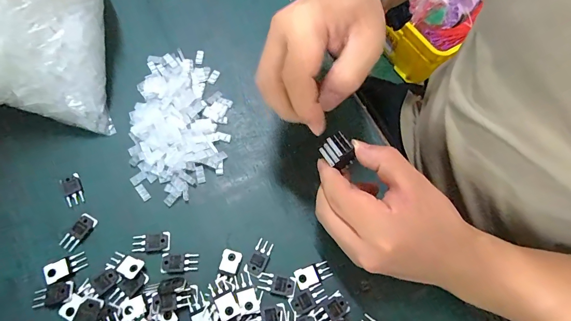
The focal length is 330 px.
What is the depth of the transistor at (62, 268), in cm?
27.0
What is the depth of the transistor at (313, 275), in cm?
27.5
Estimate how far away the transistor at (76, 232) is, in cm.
28.3
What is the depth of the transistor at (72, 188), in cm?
29.7
